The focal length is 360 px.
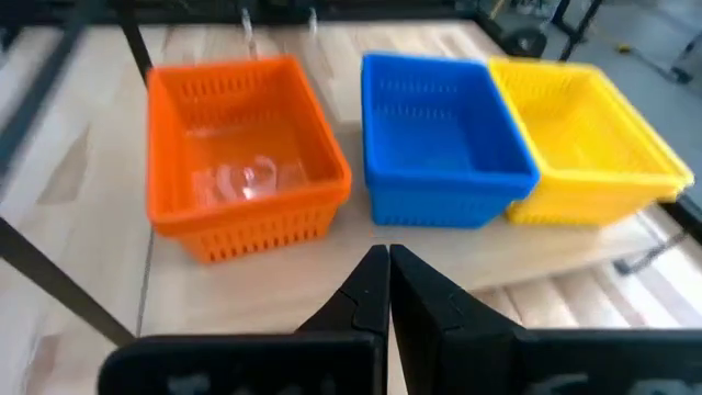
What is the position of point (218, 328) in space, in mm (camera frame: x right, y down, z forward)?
(-87, 80, 220)

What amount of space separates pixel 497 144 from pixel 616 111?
123 mm

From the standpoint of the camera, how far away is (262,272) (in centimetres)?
24.8

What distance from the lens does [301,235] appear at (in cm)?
25.1

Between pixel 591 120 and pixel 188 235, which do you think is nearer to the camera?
pixel 188 235

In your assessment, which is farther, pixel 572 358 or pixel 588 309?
pixel 588 309

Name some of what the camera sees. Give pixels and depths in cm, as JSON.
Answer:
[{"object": "shelf", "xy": [329, 275], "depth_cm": 25.1}, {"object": "blue basket", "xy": [445, 132], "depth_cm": 34.6}, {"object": "yellow basket", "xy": [587, 132], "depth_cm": 33.7}]

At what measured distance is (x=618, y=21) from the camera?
322.5cm

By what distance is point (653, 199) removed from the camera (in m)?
0.26

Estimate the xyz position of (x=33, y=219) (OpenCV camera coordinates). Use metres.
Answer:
(-0.282, 0.018, 0.305)

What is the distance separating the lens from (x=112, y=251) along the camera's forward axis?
0.961 feet

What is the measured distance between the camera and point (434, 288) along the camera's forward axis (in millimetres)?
76

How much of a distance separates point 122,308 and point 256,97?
19.7cm

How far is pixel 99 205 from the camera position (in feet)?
1.05

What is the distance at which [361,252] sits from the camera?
0.873ft

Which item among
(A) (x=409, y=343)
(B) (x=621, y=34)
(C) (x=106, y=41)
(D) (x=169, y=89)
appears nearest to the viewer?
(A) (x=409, y=343)

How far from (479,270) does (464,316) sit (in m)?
0.22

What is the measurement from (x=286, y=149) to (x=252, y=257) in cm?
11.2
